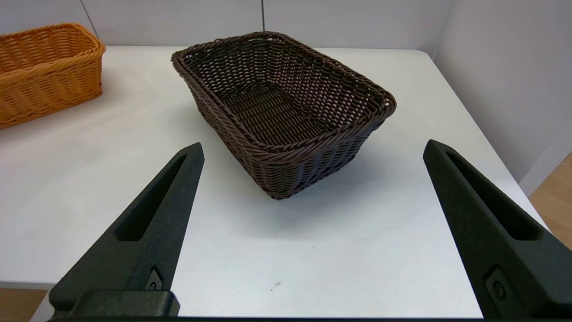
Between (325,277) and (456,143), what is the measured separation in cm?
28.2

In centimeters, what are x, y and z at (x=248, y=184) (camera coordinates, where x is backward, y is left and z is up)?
(-35.5, 4.6, -2.5)

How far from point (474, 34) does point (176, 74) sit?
1.800 feet

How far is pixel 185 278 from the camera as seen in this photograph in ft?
0.89

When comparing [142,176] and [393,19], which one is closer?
[142,176]

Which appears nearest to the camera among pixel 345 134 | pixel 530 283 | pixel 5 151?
pixel 530 283

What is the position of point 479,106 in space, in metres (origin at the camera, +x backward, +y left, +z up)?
(-0.483, -0.325, 0.096)

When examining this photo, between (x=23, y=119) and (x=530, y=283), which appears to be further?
(x=23, y=119)

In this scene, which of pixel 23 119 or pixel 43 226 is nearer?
pixel 43 226

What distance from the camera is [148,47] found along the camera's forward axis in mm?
653

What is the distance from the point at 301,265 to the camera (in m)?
0.28

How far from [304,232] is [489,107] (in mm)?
378

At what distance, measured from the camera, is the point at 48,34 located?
20.61 inches

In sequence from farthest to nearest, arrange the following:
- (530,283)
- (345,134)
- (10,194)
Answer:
1. (10,194)
2. (345,134)
3. (530,283)

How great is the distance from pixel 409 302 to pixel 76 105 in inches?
22.06

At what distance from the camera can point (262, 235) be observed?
0.30 metres

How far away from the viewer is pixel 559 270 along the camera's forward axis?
0.211ft

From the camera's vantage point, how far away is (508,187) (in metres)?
0.35

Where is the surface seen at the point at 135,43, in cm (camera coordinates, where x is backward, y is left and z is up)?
(-65.6, 34.5, 27.5)

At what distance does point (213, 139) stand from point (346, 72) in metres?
0.21

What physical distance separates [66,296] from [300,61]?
0.43 meters

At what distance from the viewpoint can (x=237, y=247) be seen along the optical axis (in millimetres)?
293

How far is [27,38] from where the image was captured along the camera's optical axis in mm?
512
